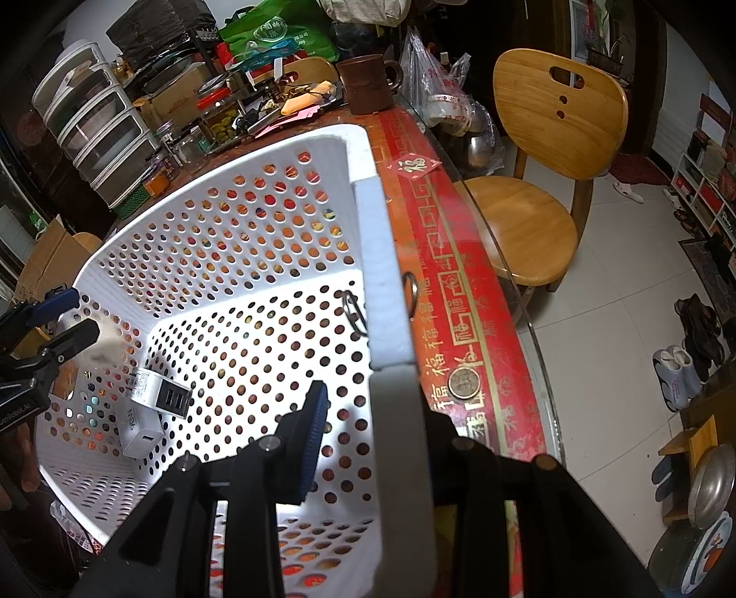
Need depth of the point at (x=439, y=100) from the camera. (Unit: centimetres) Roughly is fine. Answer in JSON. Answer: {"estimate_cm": 66}
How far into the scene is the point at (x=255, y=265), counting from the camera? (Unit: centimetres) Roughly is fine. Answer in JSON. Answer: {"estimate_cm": 24}
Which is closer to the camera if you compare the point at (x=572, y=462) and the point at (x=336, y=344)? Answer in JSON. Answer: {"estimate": "point at (x=336, y=344)"}
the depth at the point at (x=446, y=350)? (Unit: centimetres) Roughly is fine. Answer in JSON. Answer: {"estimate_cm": 20}
